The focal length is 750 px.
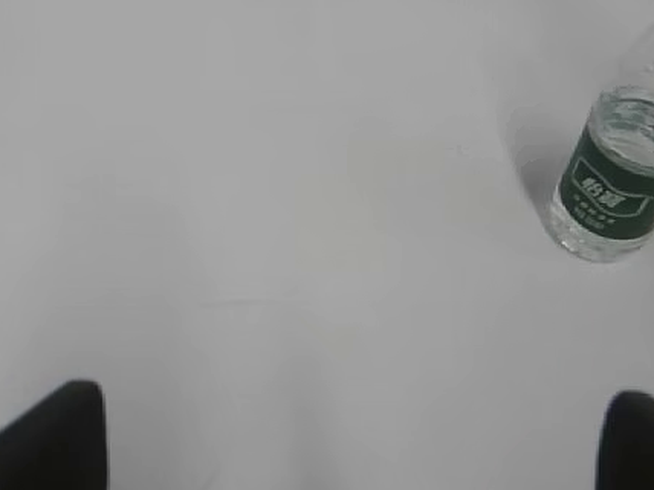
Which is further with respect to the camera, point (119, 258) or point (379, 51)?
point (379, 51)

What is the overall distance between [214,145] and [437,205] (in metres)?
0.143

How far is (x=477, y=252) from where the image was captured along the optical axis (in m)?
0.427

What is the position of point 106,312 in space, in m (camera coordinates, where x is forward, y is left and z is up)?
(0.392, 0.113, -0.034)

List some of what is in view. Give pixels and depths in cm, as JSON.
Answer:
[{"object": "bottle", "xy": [630, 141], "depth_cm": 36.7}]

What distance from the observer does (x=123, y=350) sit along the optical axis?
0.379 m

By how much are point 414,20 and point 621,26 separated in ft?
0.520

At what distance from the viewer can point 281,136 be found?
47.6cm

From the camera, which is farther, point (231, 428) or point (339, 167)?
point (339, 167)

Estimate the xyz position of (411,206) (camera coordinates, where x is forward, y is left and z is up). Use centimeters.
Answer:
(44.5, -5.1, 2.3)

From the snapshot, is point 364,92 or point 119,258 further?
point 364,92

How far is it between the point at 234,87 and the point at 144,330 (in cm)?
19.1

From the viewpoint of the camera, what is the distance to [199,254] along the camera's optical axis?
0.417 meters

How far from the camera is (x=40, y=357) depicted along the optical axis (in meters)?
0.374

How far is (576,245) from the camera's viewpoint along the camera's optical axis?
0.422m

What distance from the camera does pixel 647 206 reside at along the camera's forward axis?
0.384 m

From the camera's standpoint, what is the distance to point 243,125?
480mm

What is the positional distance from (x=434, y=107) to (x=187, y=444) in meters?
0.274
